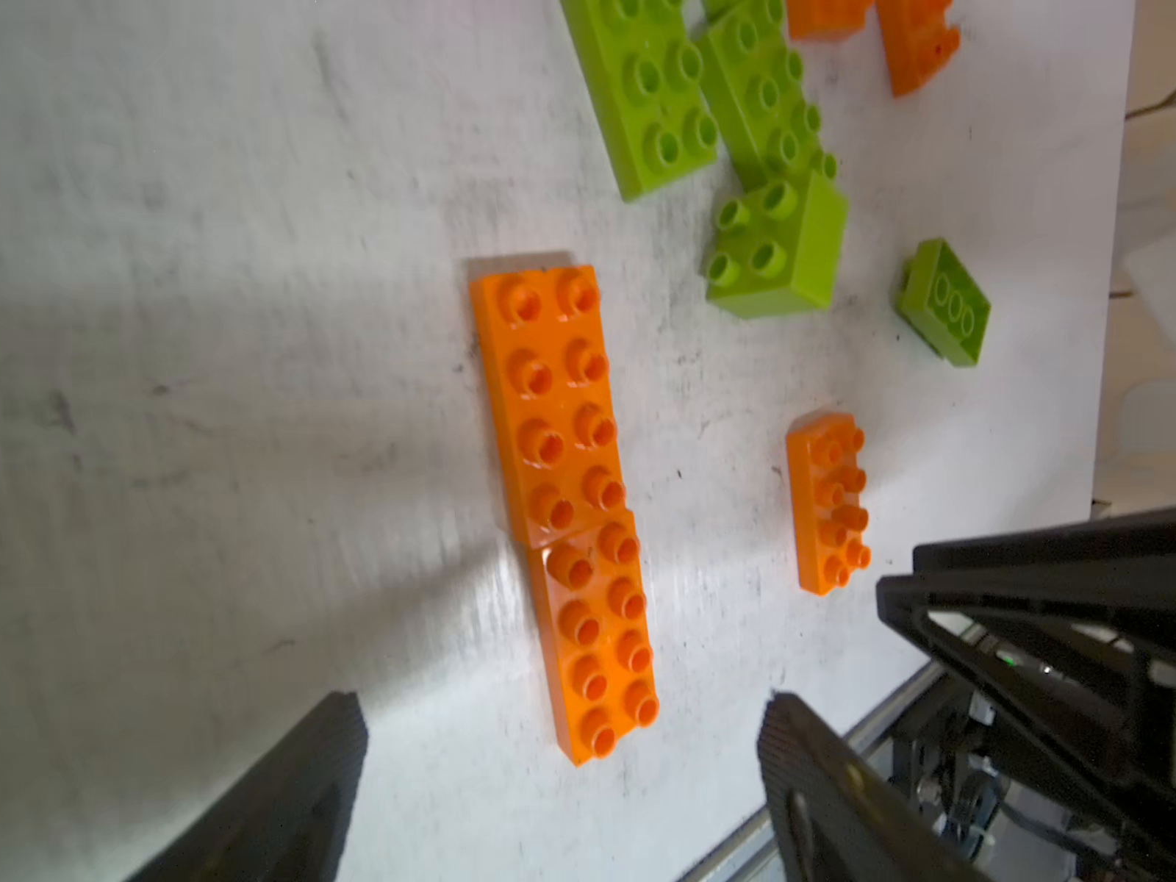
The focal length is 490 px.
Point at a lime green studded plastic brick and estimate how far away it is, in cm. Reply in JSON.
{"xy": [642, 59], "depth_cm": 12.1}
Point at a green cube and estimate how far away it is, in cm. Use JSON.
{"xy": [774, 262], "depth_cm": 13.4}
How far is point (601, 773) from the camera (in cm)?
15.5
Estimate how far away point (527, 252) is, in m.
0.125
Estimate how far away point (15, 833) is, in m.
0.085
